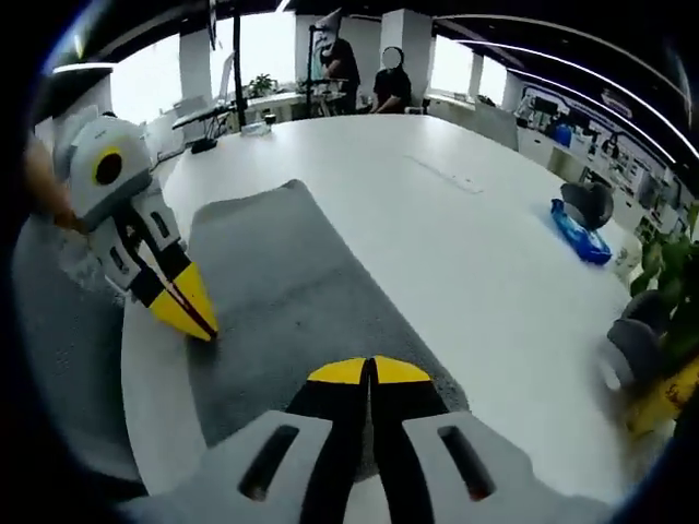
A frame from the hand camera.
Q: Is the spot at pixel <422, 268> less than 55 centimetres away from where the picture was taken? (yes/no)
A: yes
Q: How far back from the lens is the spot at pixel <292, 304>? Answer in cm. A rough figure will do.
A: about 20 centimetres
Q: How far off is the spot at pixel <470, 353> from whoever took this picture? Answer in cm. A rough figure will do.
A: about 17 centimetres
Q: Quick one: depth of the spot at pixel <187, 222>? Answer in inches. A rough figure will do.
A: about 11 inches
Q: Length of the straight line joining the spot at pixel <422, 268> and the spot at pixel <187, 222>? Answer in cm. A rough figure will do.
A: about 35 centimetres
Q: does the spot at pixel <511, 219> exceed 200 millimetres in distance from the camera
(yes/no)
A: yes
